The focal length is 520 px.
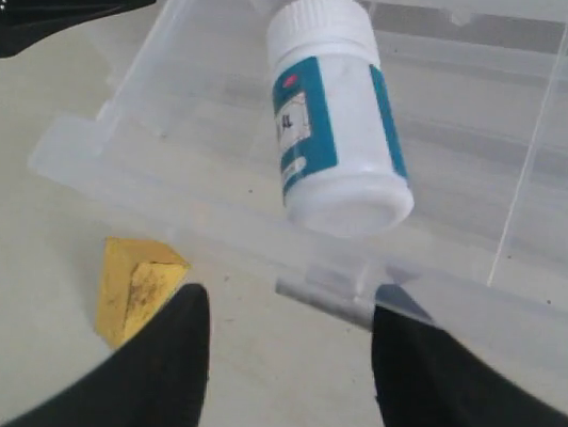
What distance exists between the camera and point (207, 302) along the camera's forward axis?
0.381 feet

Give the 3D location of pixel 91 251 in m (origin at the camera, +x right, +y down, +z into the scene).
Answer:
(-0.151, 0.029, 0.421)

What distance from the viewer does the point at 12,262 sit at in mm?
447

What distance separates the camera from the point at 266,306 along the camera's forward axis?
340mm

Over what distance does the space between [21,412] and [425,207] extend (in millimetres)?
301

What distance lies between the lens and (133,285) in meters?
0.341

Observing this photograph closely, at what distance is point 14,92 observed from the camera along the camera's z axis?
0.584 m

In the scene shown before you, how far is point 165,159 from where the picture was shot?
16.94 inches

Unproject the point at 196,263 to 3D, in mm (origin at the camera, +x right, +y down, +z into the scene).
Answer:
(-62, 35, 378)

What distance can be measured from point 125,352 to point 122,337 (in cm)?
28.6

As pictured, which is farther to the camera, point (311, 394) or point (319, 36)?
point (311, 394)

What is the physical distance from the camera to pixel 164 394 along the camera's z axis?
0.081m

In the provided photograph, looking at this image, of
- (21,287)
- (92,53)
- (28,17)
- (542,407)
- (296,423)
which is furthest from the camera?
(92,53)

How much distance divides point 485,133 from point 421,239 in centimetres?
9.5

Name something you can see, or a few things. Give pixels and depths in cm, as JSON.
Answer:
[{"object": "bottle", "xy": [331, 117], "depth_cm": 10.9}]

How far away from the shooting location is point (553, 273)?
0.942 ft

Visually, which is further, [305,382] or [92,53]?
[92,53]

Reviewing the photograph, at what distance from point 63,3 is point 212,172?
19.0 cm
